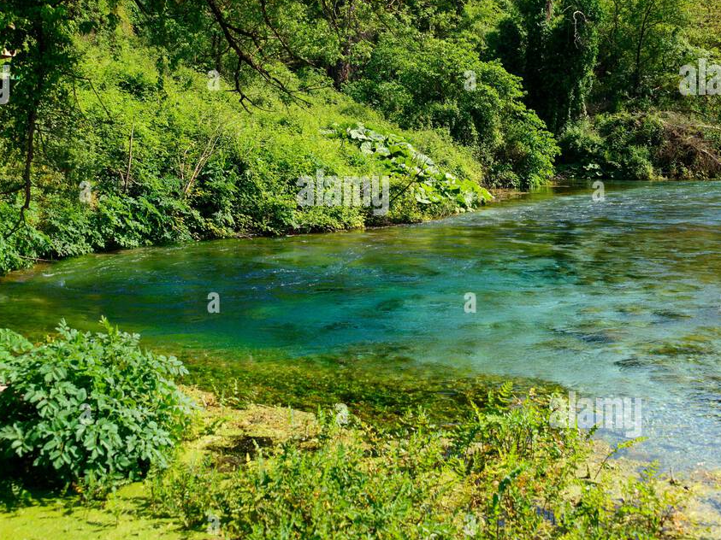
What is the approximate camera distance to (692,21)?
4043cm

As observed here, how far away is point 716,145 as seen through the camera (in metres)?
37.6

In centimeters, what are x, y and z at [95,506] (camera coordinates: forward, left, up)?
(506, 176, -156)

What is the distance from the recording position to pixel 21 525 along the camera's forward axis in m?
4.75

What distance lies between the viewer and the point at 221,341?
32.8 ft

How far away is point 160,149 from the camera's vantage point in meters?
17.7

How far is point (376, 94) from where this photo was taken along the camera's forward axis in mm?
28966

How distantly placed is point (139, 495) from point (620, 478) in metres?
3.51

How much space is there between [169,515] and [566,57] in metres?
34.7

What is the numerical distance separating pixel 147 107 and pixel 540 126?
62.7ft

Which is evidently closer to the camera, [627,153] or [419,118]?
[419,118]

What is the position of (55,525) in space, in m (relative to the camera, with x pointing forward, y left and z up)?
(4.79, 1.92, -1.60)

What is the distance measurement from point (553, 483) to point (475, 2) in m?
40.3

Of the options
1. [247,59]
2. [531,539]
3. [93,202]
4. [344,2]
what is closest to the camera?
[531,539]

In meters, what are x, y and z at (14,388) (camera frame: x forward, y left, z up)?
(5.38, 2.46, -0.84)

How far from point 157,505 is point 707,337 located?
795 cm

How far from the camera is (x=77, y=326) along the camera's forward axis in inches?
402

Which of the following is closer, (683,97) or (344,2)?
(344,2)

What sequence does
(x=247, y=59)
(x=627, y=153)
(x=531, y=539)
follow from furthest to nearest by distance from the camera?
(x=627, y=153), (x=247, y=59), (x=531, y=539)

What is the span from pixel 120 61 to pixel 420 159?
375 inches

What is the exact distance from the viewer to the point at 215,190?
18.6 m

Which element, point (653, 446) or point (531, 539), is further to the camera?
point (653, 446)

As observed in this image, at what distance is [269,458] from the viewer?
6.08 meters
